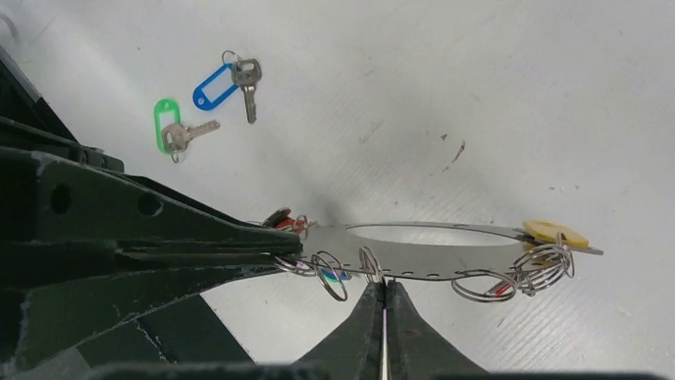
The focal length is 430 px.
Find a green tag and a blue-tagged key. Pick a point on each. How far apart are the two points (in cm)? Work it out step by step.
Green tag: pixel (167, 107), depth: about 36.5 cm
Blue-tagged key: pixel (216, 87), depth: about 35.6 cm
Gap across the image: about 4.9 cm
Depth gap = 36.5 - 35.6 = 0.9 cm
Total distance = sqrt(gap across the image^2 + depth gap^2) = sqrt(4.9^2 + 0.9^2) = 5.0 cm
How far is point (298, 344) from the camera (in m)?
0.334
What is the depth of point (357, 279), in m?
0.326
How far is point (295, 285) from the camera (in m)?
0.336
